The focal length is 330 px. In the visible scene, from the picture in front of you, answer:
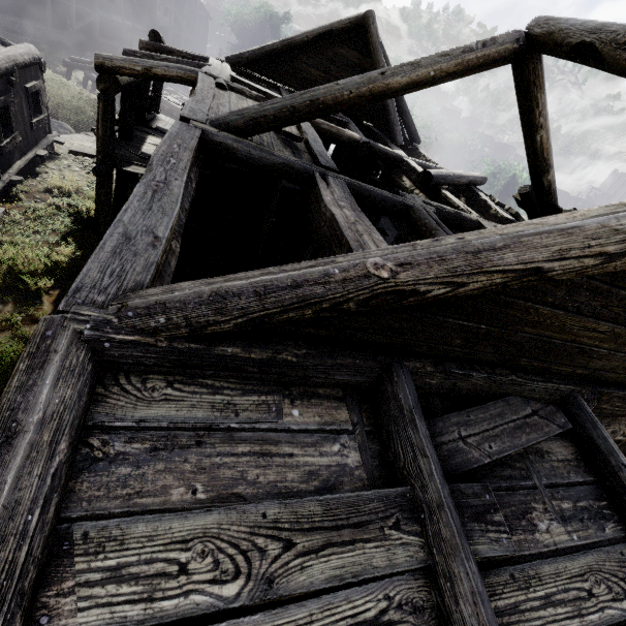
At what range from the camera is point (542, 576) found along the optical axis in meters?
2.17

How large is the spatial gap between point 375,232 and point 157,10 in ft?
184

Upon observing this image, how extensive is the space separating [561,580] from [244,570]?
218 centimetres

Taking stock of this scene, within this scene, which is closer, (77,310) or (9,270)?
(77,310)

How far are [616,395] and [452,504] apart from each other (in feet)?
10.4

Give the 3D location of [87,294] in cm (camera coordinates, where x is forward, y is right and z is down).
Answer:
(205, -138, -11)

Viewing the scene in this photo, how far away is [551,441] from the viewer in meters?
3.07

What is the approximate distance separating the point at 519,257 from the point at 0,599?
2.77 m

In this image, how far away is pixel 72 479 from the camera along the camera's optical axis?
1601 mm

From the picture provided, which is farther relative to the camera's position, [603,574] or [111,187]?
[111,187]

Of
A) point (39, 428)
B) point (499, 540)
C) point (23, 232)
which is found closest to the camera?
point (39, 428)

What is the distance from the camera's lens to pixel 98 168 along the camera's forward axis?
9471 mm

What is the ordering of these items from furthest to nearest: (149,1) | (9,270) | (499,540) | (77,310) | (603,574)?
(149,1) > (9,270) > (603,574) > (499,540) > (77,310)

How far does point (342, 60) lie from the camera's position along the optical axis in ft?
41.4

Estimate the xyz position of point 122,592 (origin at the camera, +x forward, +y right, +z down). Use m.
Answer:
(1.42, -0.80, 1.18)

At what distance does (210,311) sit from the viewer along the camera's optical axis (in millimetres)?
1963

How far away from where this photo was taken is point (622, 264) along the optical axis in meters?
1.99

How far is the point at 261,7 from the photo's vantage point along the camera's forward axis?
157ft

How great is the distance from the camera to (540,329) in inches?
105

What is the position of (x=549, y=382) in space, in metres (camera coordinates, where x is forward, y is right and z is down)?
(3.28, 2.38, 0.70)

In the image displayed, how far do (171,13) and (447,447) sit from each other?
60338mm

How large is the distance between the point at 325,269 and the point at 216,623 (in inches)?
69.4
